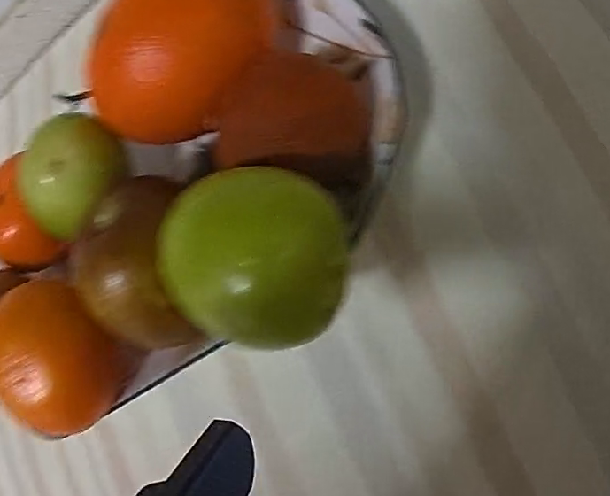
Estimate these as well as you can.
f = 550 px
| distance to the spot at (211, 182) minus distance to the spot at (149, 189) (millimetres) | -36 |
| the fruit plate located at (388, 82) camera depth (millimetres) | 194 |
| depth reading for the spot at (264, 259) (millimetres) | 149 |
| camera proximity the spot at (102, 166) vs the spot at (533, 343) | spot at (533, 343) |
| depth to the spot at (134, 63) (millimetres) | 190 |
